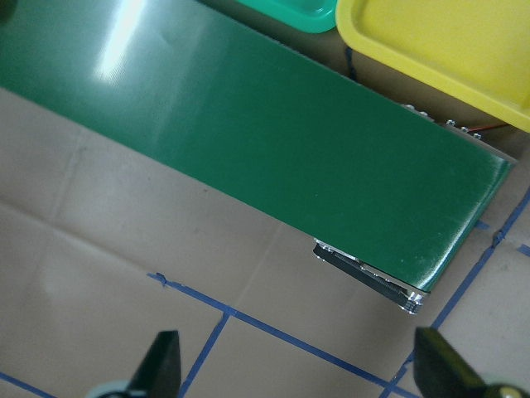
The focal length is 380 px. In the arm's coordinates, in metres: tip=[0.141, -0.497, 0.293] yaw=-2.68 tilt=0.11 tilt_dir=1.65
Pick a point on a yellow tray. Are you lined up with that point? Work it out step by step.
Yellow tray: pixel (466, 47)
Going straight down, the gripper lands at: (288, 215)
Error right in the image ≈ 0.186 m
Error up in the image ≈ 0.162 m
Image right, in the arm's axes = (cos(yaw), sin(yaw)) = (cos(-2.68), sin(-2.68)) = (-0.895, -0.445)
Image up, in the arm's axes = (-sin(yaw), cos(yaw)) = (0.445, -0.895)
Move = error right × image right + error up × image up = 0.186 × (-0.895, -0.445) + 0.162 × (0.445, -0.895) = (-0.094, -0.228) m
Target = tip + move = (0.141, -0.497) + (-0.094, -0.228) = (0.047, -0.725) m
Distance to move = √((-0.094)² + (-0.228)²) = 0.247 m
Lined up (within 0.02 m)? 0.247 ≥ 0.02, so no
